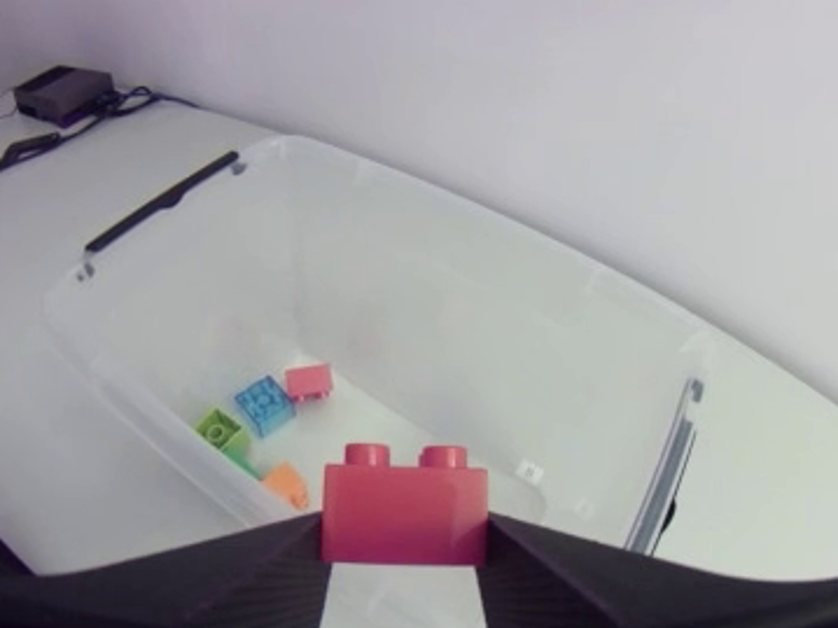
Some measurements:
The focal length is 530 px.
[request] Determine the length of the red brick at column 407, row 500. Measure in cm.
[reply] approx. 3.0 centimetres
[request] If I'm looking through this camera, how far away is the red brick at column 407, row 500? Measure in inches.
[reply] approx. 3.7 inches
